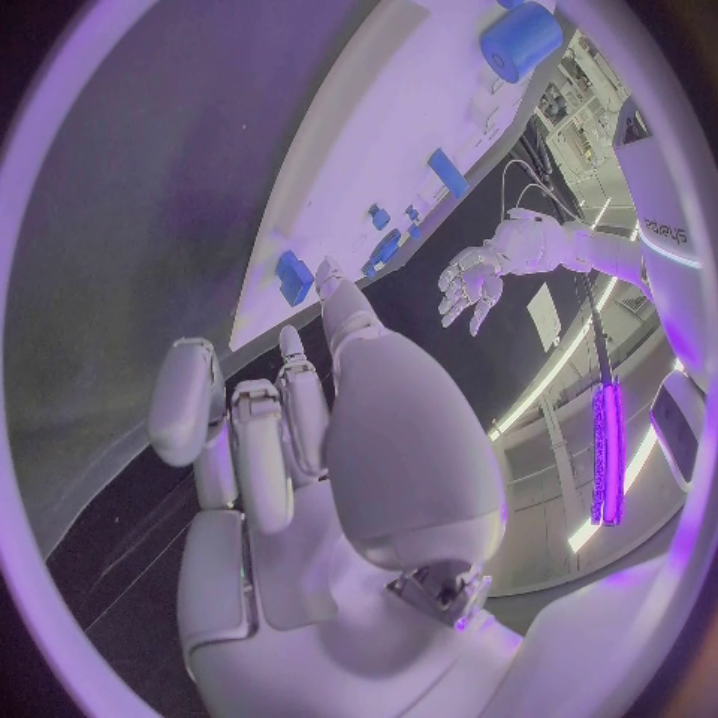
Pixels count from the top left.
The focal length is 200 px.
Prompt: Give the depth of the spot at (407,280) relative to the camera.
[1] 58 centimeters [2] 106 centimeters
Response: 2

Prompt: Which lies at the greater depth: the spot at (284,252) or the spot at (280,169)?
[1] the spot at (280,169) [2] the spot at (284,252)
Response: 2

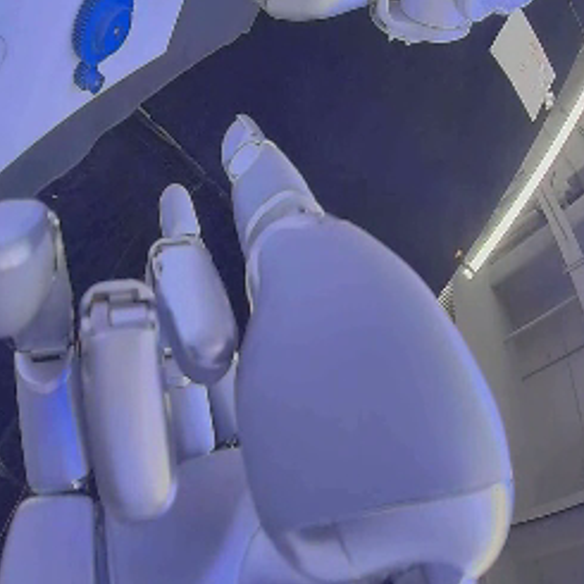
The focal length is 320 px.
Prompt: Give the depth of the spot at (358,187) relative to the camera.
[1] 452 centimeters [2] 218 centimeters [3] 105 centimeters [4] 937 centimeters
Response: 3

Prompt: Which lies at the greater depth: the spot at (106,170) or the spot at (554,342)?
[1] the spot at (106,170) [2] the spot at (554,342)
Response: 2

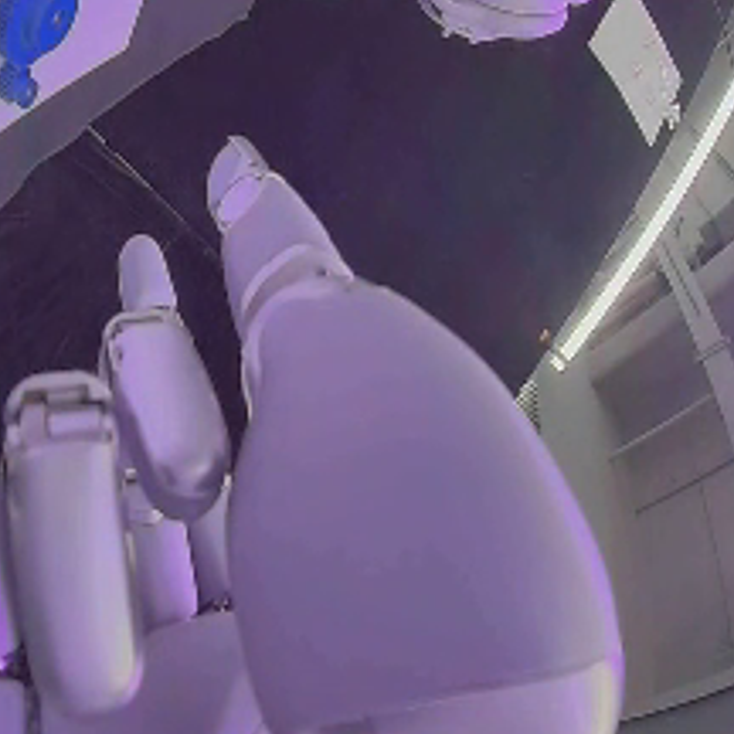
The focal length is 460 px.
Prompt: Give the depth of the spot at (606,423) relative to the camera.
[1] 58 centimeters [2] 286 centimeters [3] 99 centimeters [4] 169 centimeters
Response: 2

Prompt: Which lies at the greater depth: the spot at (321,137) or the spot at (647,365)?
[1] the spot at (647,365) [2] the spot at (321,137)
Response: 1

